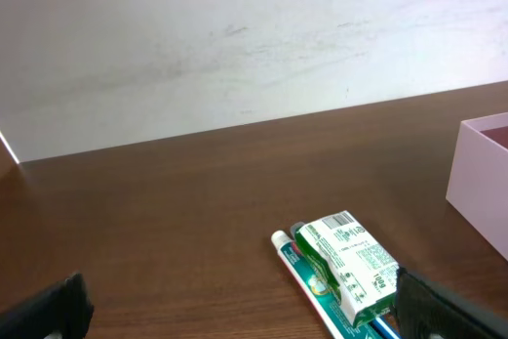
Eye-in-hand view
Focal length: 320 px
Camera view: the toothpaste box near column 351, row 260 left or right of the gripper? right
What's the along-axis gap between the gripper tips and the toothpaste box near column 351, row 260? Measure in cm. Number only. 12.1
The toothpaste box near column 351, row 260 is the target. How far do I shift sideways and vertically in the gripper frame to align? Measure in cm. 8.3 to the right and 9.4 down
